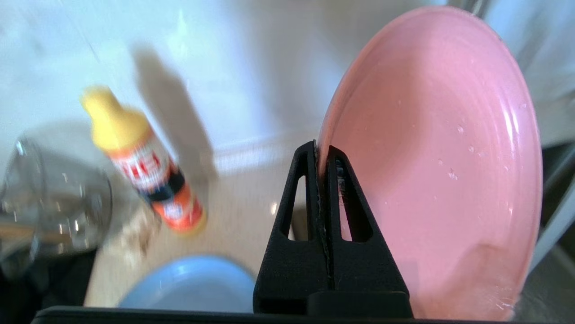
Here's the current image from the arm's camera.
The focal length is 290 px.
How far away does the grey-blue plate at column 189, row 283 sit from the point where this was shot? 38.4 cm
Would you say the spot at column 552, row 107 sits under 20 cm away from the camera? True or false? False
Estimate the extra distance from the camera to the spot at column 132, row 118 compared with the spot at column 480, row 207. 8.1 cm
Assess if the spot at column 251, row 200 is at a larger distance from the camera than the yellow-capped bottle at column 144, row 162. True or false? True
